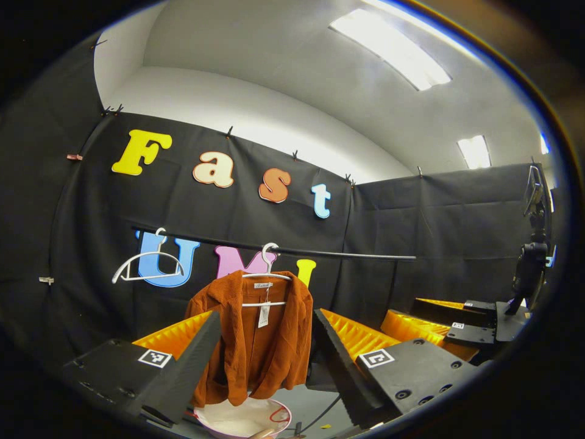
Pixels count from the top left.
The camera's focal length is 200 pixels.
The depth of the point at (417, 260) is 39 inches.
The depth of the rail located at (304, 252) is 19 inches.
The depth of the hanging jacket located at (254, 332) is 18 inches.
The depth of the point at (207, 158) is 39 inches.
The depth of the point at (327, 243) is 51 inches.
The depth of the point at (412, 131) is 82 inches.
